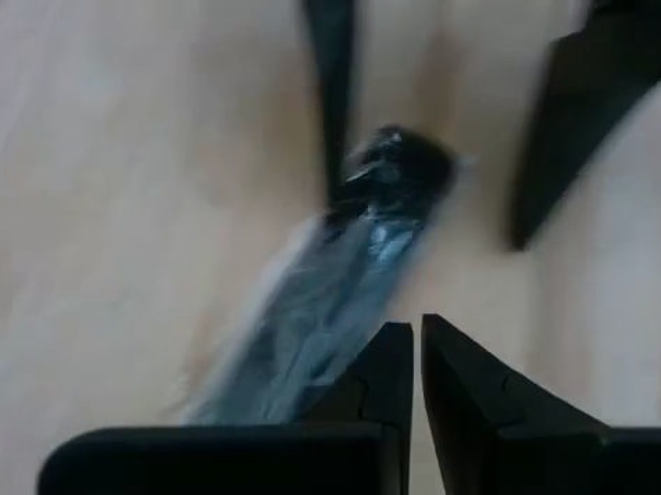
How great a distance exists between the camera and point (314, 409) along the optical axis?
6.3 cm

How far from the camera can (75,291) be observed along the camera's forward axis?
0.400 feet

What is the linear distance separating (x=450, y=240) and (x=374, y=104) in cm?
5.4

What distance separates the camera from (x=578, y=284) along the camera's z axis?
130 millimetres

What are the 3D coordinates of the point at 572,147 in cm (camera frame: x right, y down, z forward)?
(7.4, -3.1, 13.1)

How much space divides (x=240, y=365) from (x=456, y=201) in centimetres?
8.0

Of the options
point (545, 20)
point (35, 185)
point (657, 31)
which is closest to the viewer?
point (657, 31)

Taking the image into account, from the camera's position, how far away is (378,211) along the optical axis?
0.136 meters

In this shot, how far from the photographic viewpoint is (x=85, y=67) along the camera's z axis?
0.480ft

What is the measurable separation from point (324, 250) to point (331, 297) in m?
0.014

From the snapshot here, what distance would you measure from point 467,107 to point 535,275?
63 mm

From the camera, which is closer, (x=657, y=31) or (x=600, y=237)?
(x=657, y=31)

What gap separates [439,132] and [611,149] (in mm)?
65

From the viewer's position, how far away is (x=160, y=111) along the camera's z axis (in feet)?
0.471

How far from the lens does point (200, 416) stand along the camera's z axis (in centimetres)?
11.5

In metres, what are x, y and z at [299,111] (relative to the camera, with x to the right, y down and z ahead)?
(-0.010, -0.044, 0.148)

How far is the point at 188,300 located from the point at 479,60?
13.1 cm

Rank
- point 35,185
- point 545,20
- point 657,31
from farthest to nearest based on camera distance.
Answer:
1. point 545,20
2. point 35,185
3. point 657,31

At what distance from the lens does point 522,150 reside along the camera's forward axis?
0.481ft

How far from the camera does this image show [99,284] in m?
0.123

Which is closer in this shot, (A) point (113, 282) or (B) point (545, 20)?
(A) point (113, 282)

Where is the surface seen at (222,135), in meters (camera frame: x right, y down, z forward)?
(-0.033, -0.035, 0.143)

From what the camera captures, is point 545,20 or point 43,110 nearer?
point 43,110
